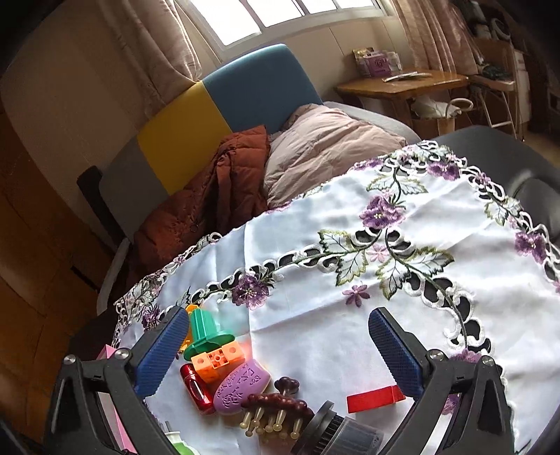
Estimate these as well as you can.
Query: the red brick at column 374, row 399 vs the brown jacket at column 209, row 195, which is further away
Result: In this photo, of the red brick at column 374, row 399 and the brown jacket at column 209, row 195, the more distant one is the brown jacket.
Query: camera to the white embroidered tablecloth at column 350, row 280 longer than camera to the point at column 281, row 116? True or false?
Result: False.
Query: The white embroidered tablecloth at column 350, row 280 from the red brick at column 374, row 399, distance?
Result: The white embroidered tablecloth at column 350, row 280 and the red brick at column 374, row 399 are 13.6 cm apart.
